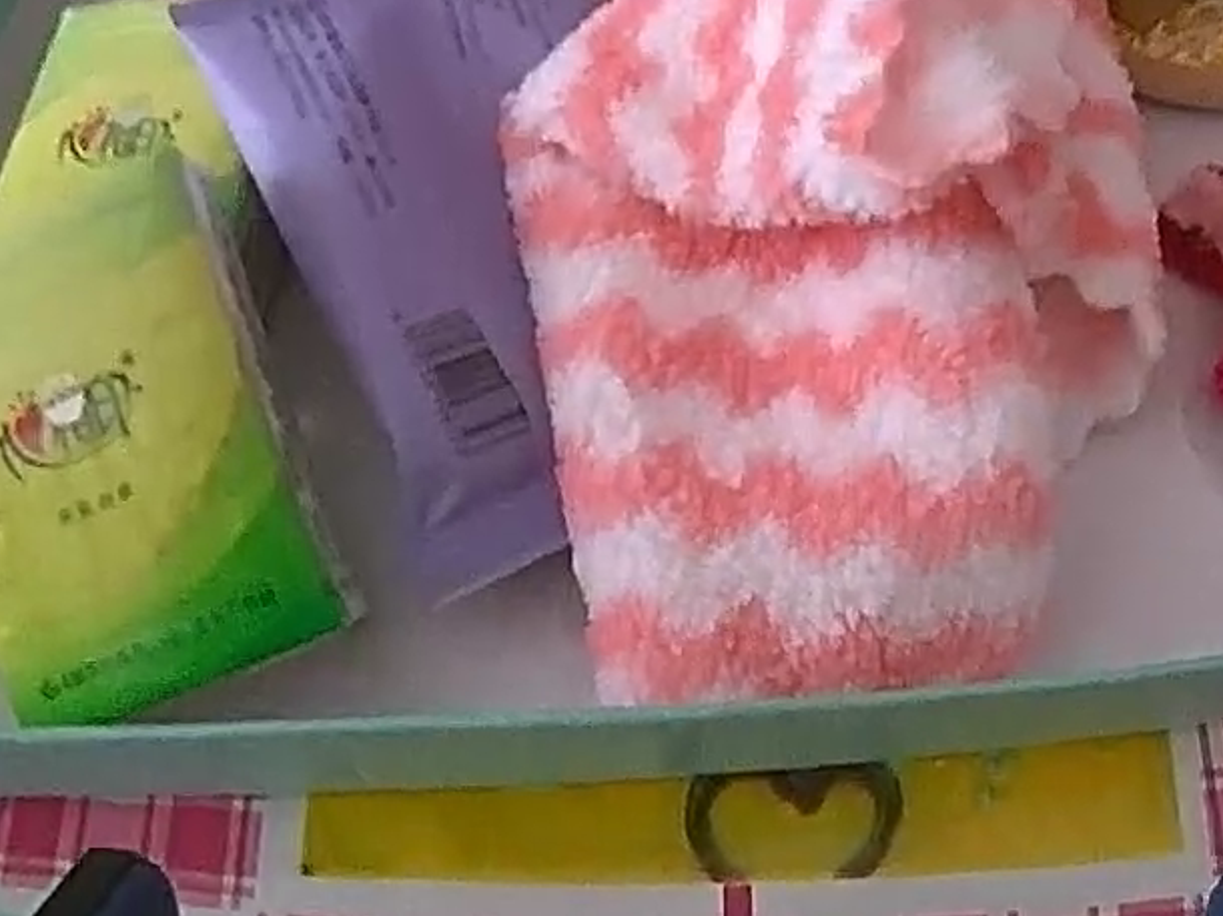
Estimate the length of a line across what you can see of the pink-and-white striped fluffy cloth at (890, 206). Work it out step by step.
Physical size ≈ 9.0 cm
Opposite edges: (503, 121), (1157, 266)
Apparent size = √((1157 − 503)² + (266 − 121)²) = 670 px
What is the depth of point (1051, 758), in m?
0.152
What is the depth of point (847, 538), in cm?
14.0
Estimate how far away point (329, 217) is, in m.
0.155
